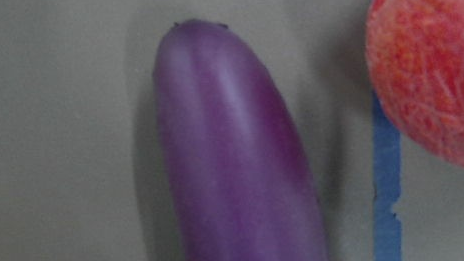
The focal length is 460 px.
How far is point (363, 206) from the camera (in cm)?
15.8
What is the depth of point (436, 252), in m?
0.161
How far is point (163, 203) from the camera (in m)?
0.152
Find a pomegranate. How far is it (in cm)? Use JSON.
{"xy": [460, 20], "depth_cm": 9.9}
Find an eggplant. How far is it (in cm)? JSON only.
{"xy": [240, 180], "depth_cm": 11.9}
